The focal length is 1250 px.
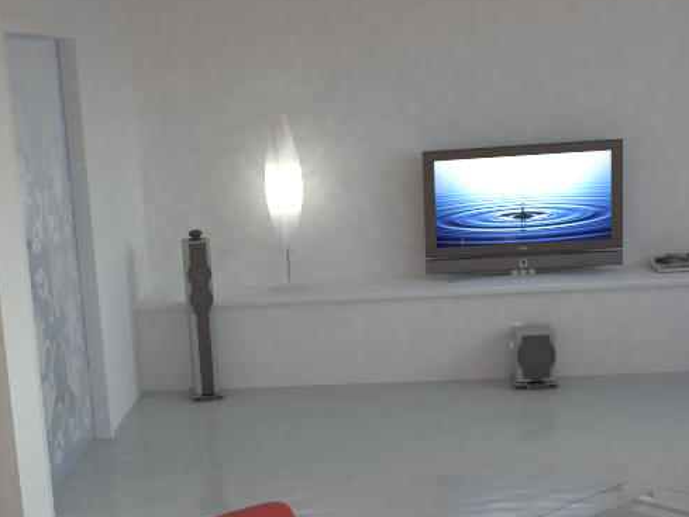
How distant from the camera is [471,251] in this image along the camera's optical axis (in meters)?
9.09

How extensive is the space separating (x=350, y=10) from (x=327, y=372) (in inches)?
101

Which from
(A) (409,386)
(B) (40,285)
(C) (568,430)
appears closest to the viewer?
(B) (40,285)

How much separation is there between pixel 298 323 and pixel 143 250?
134cm

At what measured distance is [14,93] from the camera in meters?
6.47

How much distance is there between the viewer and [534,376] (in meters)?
8.49

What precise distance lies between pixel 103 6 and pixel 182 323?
224cm

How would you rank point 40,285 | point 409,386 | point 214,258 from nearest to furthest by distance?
point 40,285 < point 409,386 < point 214,258

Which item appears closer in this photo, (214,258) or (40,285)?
(40,285)

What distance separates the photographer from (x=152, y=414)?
8281mm

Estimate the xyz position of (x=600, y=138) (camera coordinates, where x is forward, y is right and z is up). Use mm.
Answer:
(9189, 1790, 831)

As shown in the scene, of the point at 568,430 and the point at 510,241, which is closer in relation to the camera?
the point at 568,430

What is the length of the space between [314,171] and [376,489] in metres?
3.30

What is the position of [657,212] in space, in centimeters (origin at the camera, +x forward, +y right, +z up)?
(926, 220, 32)

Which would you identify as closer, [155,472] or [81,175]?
[155,472]

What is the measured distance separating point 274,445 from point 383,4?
3.41m

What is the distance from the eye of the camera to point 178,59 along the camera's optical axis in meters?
9.18

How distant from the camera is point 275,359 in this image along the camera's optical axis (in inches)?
350

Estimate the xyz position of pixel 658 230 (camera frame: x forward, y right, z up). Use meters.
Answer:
(9.28, 2.22, 0.19)

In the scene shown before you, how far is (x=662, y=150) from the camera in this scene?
919 cm

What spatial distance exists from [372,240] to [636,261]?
1884 mm

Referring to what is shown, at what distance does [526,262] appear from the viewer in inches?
358

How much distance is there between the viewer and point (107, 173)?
8179 millimetres
